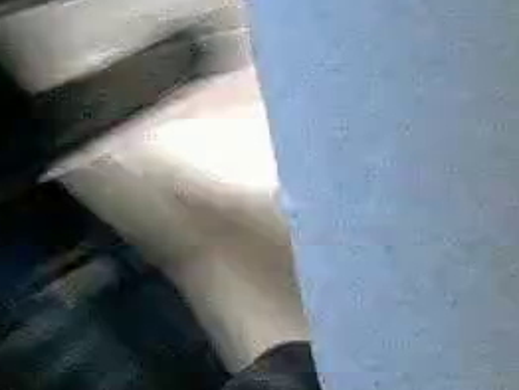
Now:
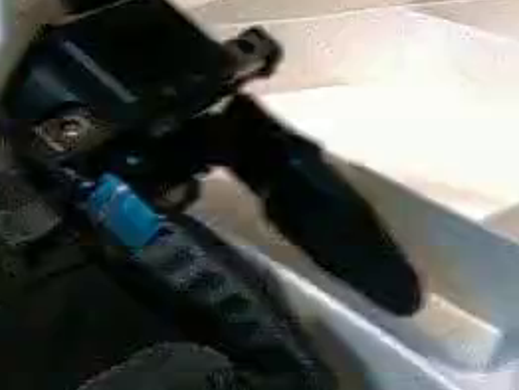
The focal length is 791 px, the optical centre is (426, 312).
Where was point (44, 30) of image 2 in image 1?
moved
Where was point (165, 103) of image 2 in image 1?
moved
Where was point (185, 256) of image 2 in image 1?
moved
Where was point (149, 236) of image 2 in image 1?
moved
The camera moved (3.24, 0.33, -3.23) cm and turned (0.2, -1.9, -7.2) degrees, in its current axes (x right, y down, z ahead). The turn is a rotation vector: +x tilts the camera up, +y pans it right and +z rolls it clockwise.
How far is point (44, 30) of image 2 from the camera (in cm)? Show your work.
Match in image 1: it moved, so can't triangulate
Depth ≈ 20.1 cm
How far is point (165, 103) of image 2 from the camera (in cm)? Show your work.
Match in image 1: it moved, so can't triangulate
Depth ≈ 21.2 cm
